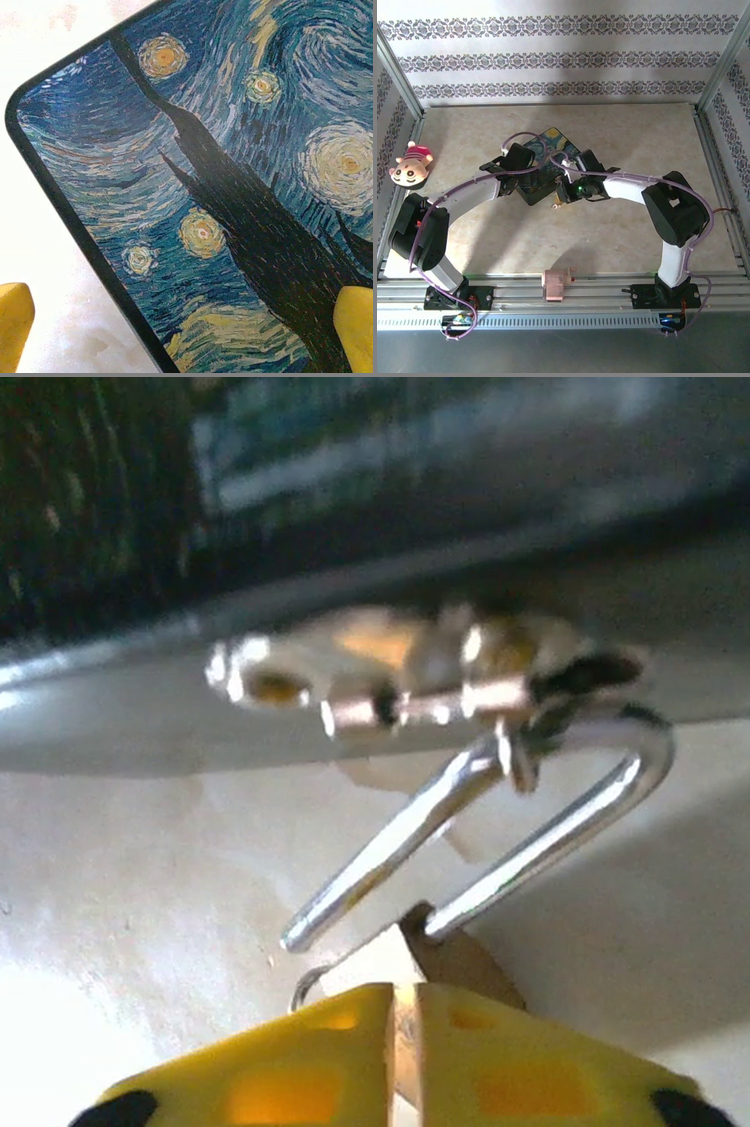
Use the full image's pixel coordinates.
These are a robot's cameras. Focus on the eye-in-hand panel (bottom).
Q: Which has more distance from the camera: the spot at [327, 1008] or the padlock at [428, 964]?
A: The padlock at [428, 964]
Q: What's the camera depth reading for the spot at [509, 1009]?
A: Roughly 8.0 cm
Q: If you measured from the camera, would the spot at [476, 844] or the spot at [549, 1077] be closer?
A: The spot at [549, 1077]
Q: depth from camera for the spot at [495, 1068]
A: Roughly 7.0 cm
Q: Depth to the spot at [732, 985], please.
A: Roughly 9.9 cm
Q: Please report the distance between the lens and the spot at [668, 1005].
A: Roughly 10.3 cm
Q: Give the 3D distance separating the spot at [495, 1068] and the spot at [732, 985].
A: Roughly 4.9 cm
Q: distance from the padlock at [428, 964] to the spot at [549, 1077]?
A: Roughly 3.8 cm
